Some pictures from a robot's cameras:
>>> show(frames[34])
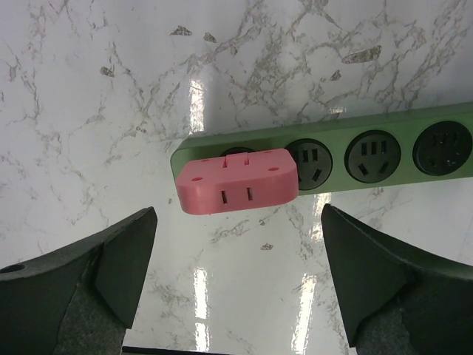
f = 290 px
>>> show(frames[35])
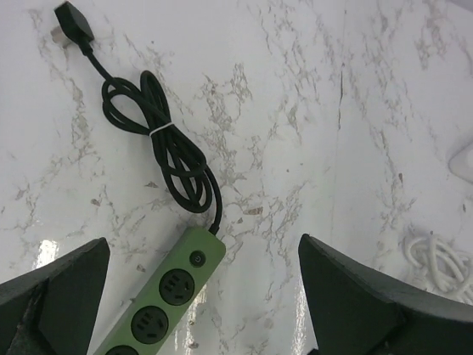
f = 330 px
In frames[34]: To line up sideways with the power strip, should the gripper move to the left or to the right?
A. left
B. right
B
